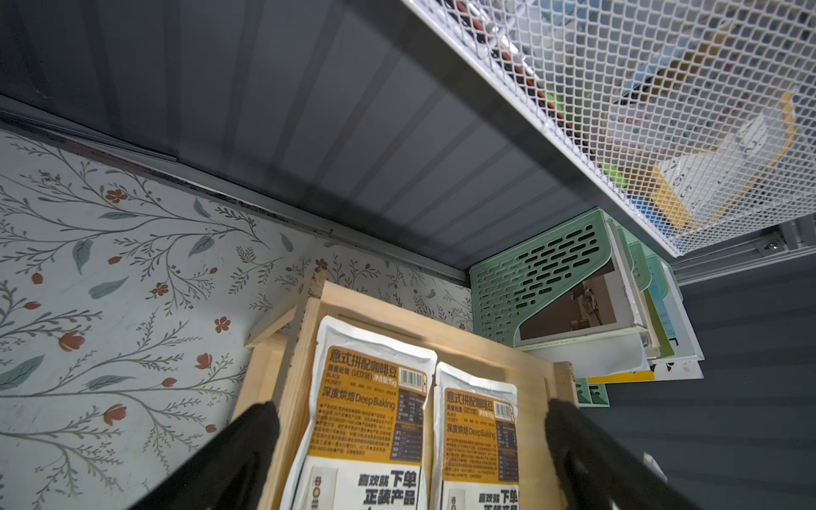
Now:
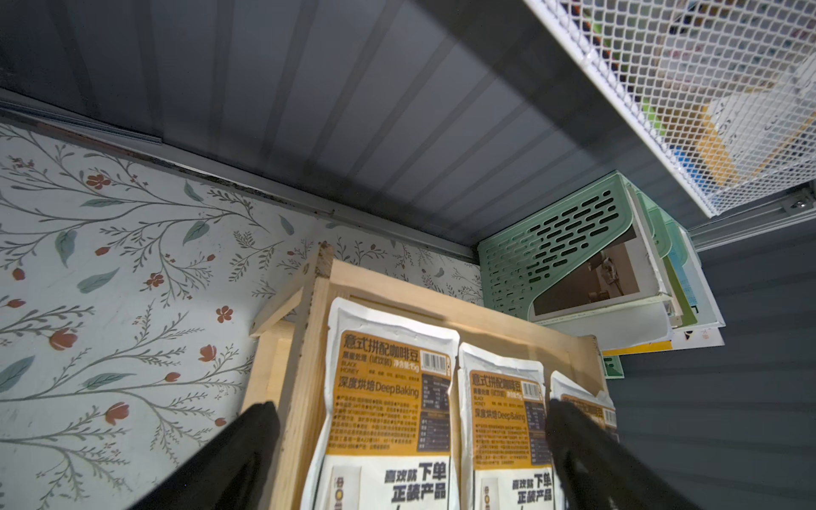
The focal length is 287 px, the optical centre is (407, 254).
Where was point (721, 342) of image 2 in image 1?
[700, 375]
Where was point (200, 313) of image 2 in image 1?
[200, 322]
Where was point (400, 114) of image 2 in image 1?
[396, 148]
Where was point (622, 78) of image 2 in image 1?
[577, 141]
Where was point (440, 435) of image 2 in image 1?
[412, 446]
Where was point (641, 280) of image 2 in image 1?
[618, 311]
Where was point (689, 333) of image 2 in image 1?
[670, 365]
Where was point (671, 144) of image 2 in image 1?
[627, 195]
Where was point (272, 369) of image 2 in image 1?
[264, 380]
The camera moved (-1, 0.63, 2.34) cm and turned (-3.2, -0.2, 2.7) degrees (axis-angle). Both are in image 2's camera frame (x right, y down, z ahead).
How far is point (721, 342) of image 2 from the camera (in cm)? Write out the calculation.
Same point in image 1: (700, 375)
Lens distortion: small
Corrected for the turn = (700, 375) rotated by (3.2, 0.2, -2.7) degrees = (701, 343)
Disparity in x = 701 − 721 = -20 px
Pixels from centre = 701 − 407 = 294 px
Depth = (focal length × move right − pixels from centre × move ahead) ÷ disparity = (287 × (-1) − 294 × 2.34) ÷ (-20) = (-287 − 687.96) ÷ (-20) = -974.96 ÷ (-20) = 48.7 cm
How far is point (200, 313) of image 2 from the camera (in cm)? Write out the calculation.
Same point in image 1: (200, 322)
Lens distortion: small
Corrected for the turn = (200, 322) rotated by (3.2, 0.2, -2.7) degrees = (207, 315)
Disparity in x = 207 − 200 = 7 px, too small to triangulate
Depth ≈ 30.3 cm
